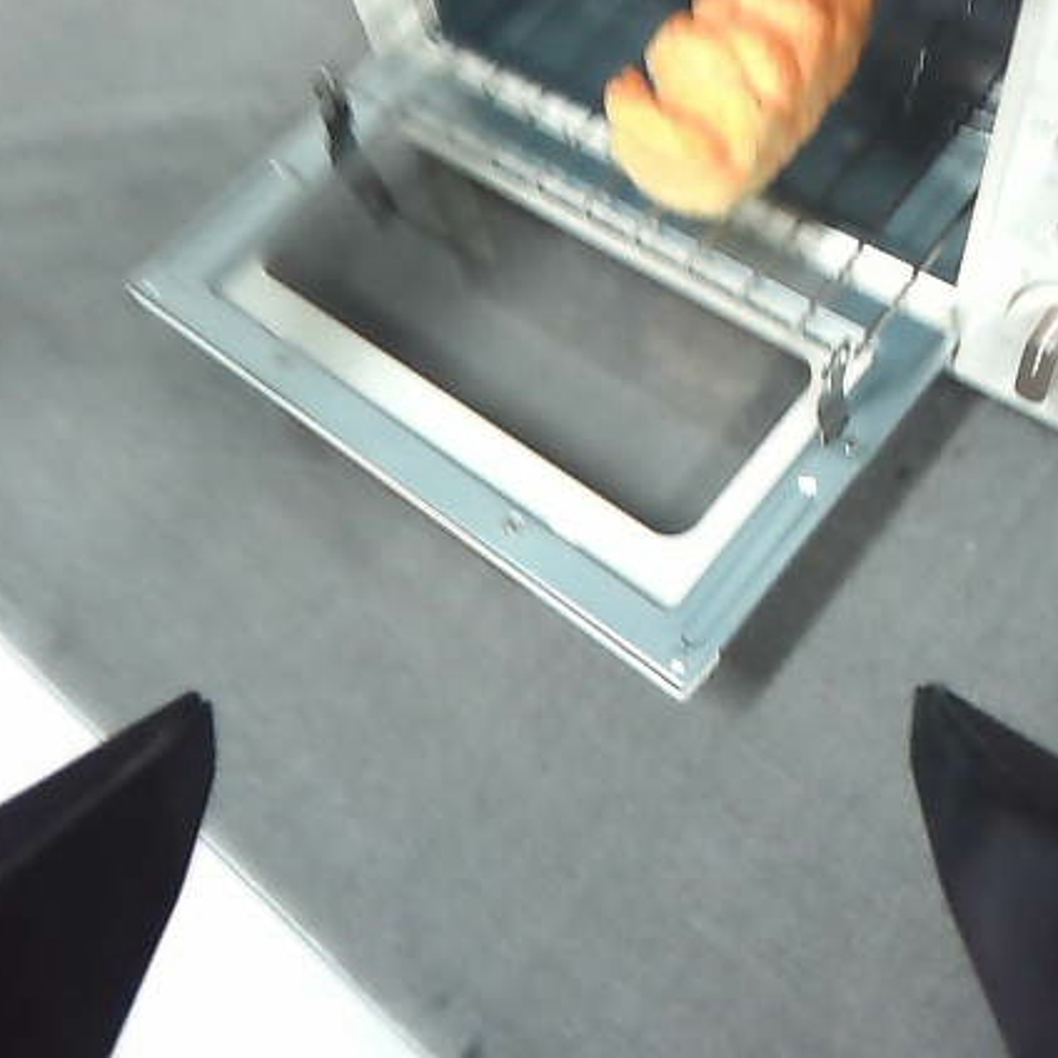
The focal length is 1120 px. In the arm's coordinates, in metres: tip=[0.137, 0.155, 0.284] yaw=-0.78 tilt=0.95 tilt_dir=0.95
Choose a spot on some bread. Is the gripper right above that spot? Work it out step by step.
Bread: pixel (749, 71)
Going straight down, the gripper lands at: (738, 1016)
Error right in the image ≈ 0.033 m
Error up in the image ≈ 0.264 m
Image right, in the arm's axes = (cos(yaw), sin(yaw)) = (cos(-0.78), sin(-0.78)) = (0.711, -0.703)
Image up, in the arm's axes = (-sin(yaw), cos(yaw)) = (0.703, 0.711)
Move = error right × image right + error up × image up = 0.033 × (0.711, -0.703) + 0.264 × (0.703, 0.711) = (0.209, 0.165) m
Goal = tip + move = (0.137, 0.155) + (0.209, 0.165) = (0.346, 0.320) m
Length of the move = √(0.209² + 0.165²) = 0.266 m
Lined up (within 0.02 m)? 0.266 ≥ 0.02, so no
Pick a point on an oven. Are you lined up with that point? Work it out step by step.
Oven: pixel (632, 395)
Going straight down, the gripper lands at: (738, 1016)
Error right in the image ≈ -0.025 m
Error up in the image ≈ 0.226 m
Image right, in the arm's axes = (cos(yaw), sin(yaw)) = (cos(-0.78), sin(-0.78)) = (0.711, -0.703)
Image up, in the arm's axes = (-sin(yaw), cos(yaw)) = (0.703, 0.711)
Move = error right × image right + error up × image up = -0.025 × (0.711, -0.703) + 0.226 × (0.703, 0.711) = (0.141, 0.178) m
Goal = tip + move = (0.137, 0.155) + (0.141, 0.178) = (0.278, 0.333) m
Length of the move = √(0.141² + 0.178²) = 0.227 m
Lined up (within 0.02 m)? 0.227 ≥ 0.02, so no
